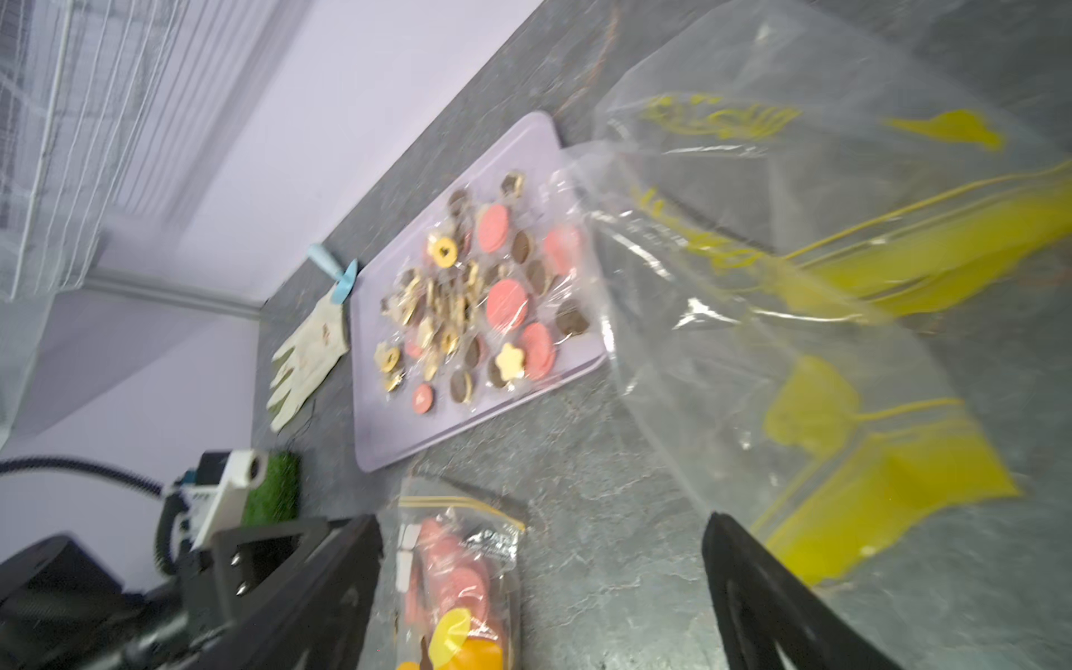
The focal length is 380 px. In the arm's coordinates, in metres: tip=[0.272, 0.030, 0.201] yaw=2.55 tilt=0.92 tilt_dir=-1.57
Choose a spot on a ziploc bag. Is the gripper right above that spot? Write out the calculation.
Ziploc bag: pixel (455, 584)
Going straight down, the gripper lands at: (714, 475)
Error right in the image ≈ -0.201 m
Error up in the image ≈ -0.089 m
Image right, in the arm's axes = (cos(yaw), sin(yaw)) = (cos(2.55), sin(2.55)) = (-0.830, 0.558)
Image up, in the arm's axes = (-sin(yaw), cos(yaw)) = (-0.558, -0.830)
Move = error right × image right + error up × image up = -0.201 × (-0.830, 0.558) + (-0.089) × (-0.558, -0.830) = (0.216, -0.038) m
New position = tip + move = (0.272, 0.030) + (0.216, -0.038) = (0.488, -0.008) m
Length of the move = √(0.216² + (-0.038)²) = 0.219 m
Lined up (within 0.02 m)? 0.219 ≥ 0.02, so no
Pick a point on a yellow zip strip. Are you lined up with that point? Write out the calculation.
Yellow zip strip: pixel (411, 501)
Going straight down, the gripper lands at: (714, 475)
Error right in the image ≈ -0.317 m
Error up in the image ≈ -0.044 m
Image right, in the arm's axes = (cos(yaw), sin(yaw)) = (cos(2.55), sin(2.55)) = (-0.830, 0.558)
Image up, in the arm's axes = (-sin(yaw), cos(yaw)) = (-0.558, -0.830)
Move = error right × image right + error up × image up = -0.317 × (-0.830, 0.558) + (-0.044) × (-0.558, -0.830) = (0.288, -0.140) m
New position = tip + move = (0.272, 0.030) + (0.288, -0.140) = (0.560, -0.110) m
Length of the move = √(0.288² + (-0.140)²) = 0.320 m
Lined up (within 0.02 m)? 0.320 ≥ 0.02, so no
